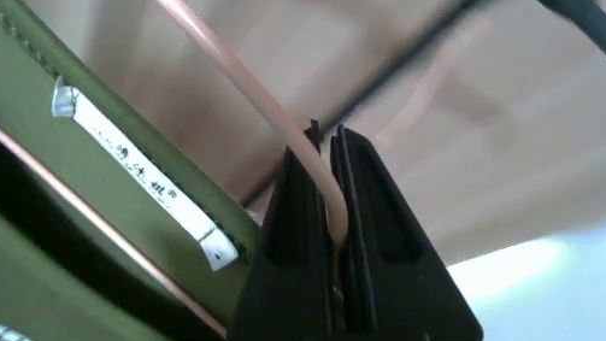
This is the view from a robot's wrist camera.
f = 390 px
the point at (375, 16) depth (from camera) (mm): 677
lens-to-point at (540, 328) distance (mm): 870
real distance the point at (201, 82) to the point at (540, 328) (mm): 916
depth reading for the point at (137, 86) (mm): 896
range to the point at (62, 17) (mm): 746
camera depth of the point at (201, 82) (mm): 853
